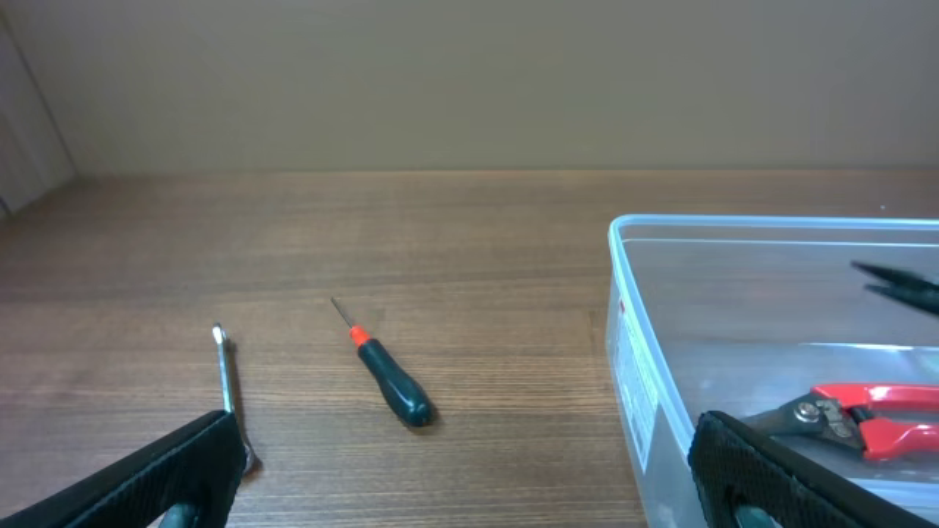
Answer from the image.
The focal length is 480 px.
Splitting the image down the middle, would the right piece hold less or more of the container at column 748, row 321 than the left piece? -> More
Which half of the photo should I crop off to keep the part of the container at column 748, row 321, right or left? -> Left
